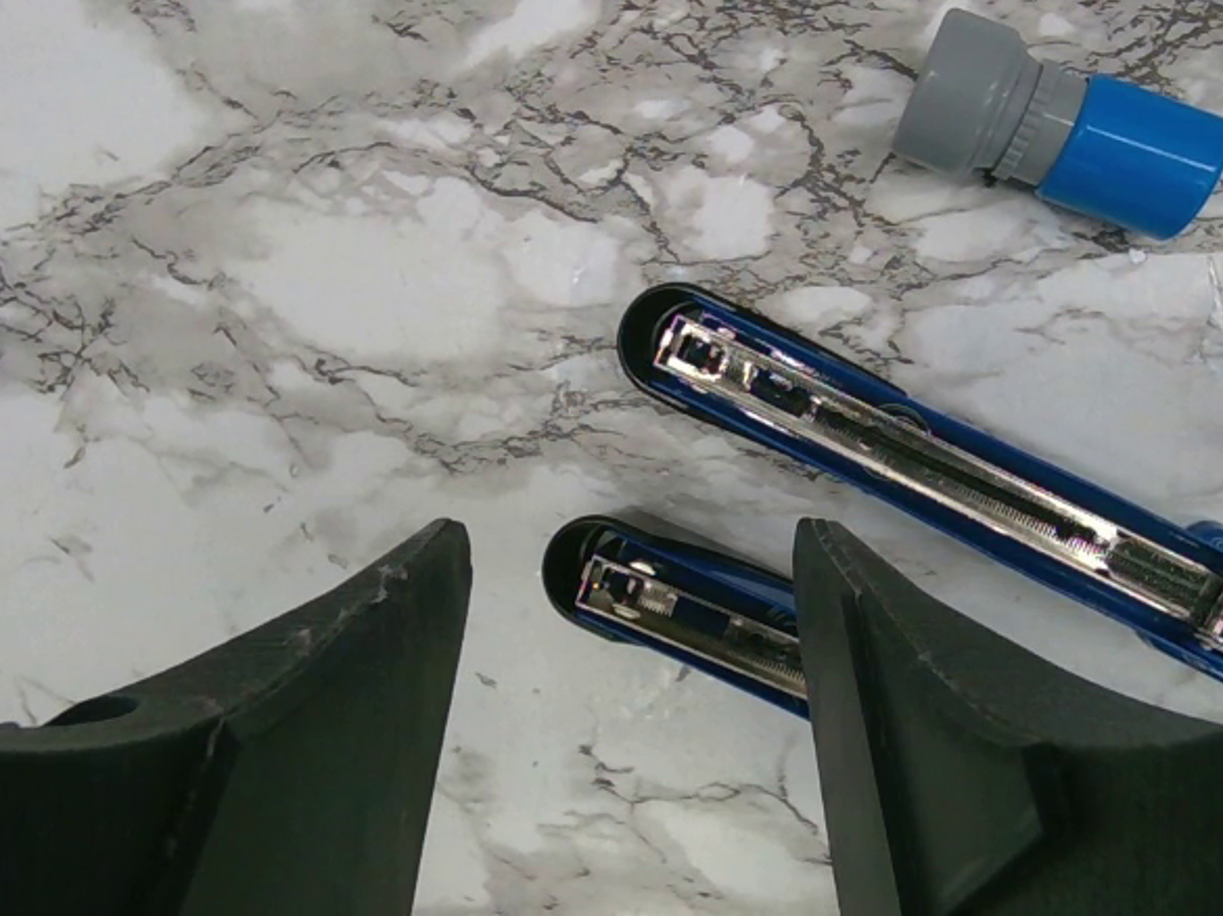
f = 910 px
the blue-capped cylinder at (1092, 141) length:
0.064 metres
